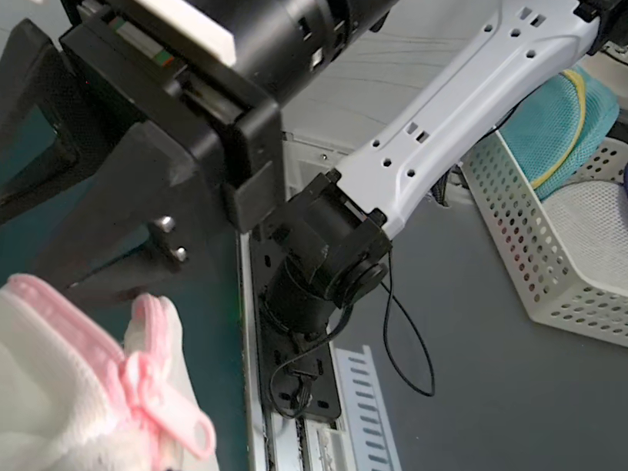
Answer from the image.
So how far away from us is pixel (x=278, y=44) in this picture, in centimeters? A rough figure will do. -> 18 cm
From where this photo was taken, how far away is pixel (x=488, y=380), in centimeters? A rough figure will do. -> 61 cm
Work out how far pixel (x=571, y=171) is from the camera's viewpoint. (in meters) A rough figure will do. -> 0.75 m
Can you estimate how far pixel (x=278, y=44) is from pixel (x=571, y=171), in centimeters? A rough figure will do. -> 65 cm
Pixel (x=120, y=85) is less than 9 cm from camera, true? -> no
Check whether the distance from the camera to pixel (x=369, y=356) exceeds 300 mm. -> yes
